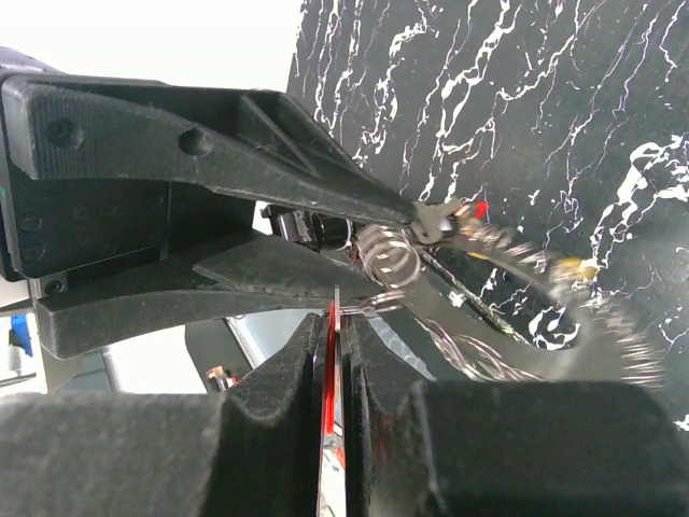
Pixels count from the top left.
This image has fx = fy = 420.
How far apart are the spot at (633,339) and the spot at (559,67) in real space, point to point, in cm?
25 cm
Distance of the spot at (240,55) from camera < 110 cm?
Yes
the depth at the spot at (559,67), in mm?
374 mm
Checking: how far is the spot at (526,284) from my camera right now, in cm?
43 cm
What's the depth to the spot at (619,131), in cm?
34 cm
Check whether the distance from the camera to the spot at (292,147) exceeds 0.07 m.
Yes
